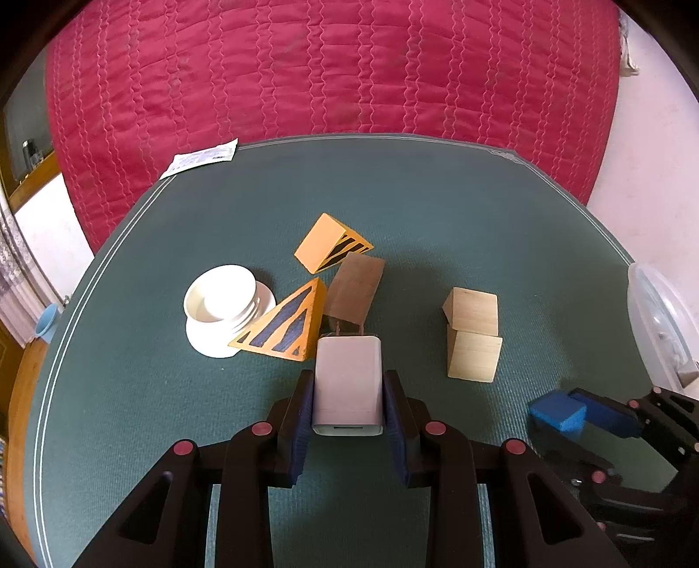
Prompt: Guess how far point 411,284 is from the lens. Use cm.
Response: 19 centimeters

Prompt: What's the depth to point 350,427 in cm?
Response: 10 centimeters

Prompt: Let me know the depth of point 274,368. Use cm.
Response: 15 centimeters

